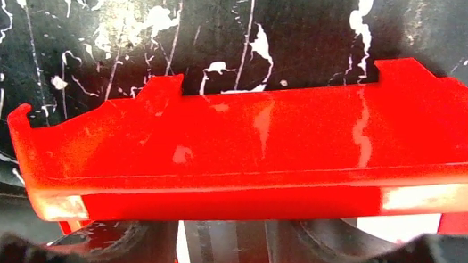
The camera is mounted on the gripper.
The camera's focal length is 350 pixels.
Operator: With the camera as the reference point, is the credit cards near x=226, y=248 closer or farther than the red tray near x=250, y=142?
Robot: Farther
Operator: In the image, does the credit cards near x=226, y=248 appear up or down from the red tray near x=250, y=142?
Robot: Down
